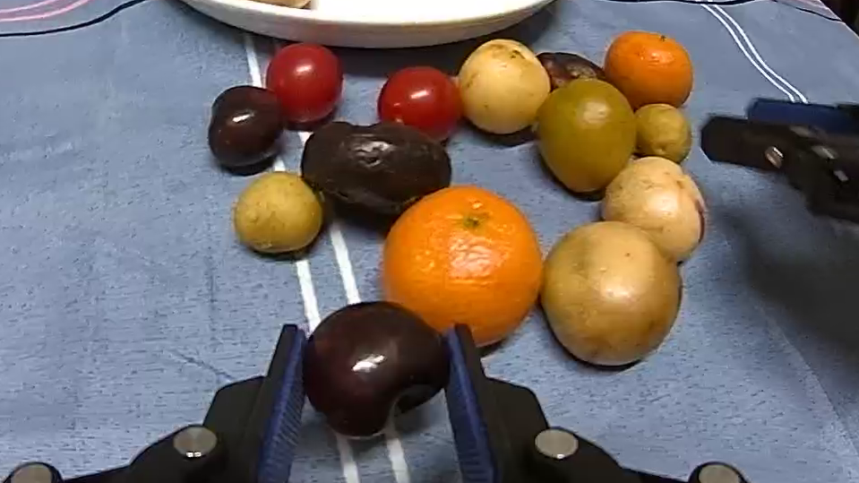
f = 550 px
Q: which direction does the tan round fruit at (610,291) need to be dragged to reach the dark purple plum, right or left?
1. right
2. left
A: 2
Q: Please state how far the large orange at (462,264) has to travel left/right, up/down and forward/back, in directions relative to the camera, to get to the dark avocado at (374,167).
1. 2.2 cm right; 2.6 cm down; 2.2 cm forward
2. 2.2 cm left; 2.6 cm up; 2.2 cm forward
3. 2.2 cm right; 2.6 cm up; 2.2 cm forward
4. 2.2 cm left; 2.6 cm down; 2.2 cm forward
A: 2
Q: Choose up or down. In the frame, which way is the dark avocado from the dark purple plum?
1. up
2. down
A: 1
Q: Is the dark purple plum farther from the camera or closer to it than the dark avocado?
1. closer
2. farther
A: 1
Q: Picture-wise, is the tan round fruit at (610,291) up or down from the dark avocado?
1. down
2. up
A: 1
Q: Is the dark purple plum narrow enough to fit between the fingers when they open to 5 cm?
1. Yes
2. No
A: 1
